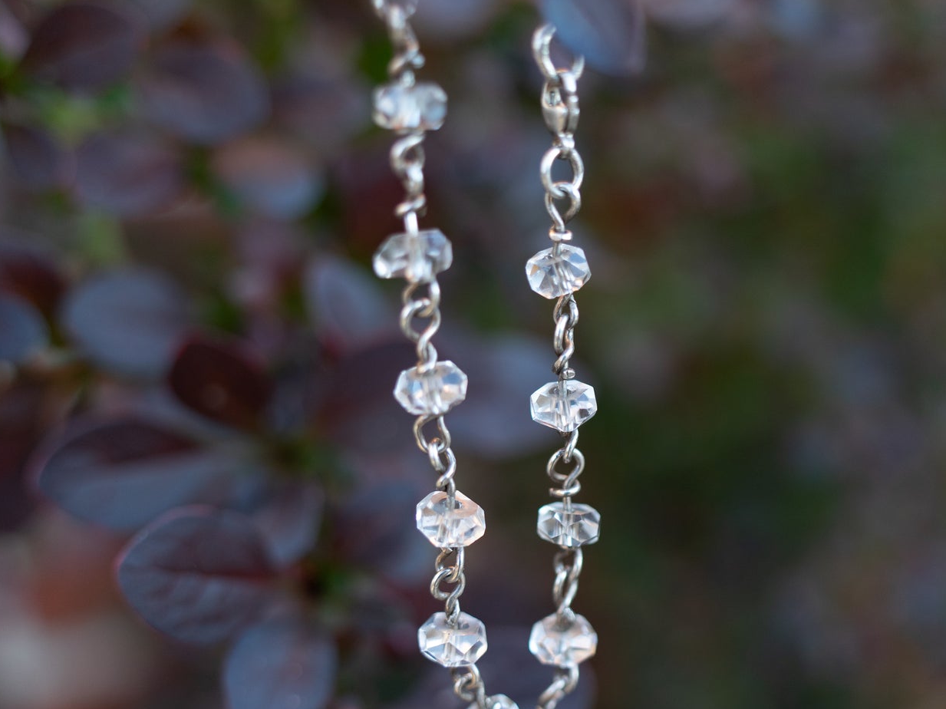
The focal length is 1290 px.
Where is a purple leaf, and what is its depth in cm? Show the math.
Location: (130, 473)
Opposite edges: (39, 475), (236, 470)
Span in the image = sqrt((236 - 39)**2 + (475 - 470)**2) = 197 px
Physical span ~ 2.4 cm
Distance = focal length * physical span / span in the image = 1290 * 2.4 / 197 = 15.7 cm
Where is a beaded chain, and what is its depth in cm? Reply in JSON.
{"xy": [449, 388], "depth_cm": 13.5}
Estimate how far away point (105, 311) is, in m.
0.167
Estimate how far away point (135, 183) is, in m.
0.172
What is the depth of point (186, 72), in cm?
17.1
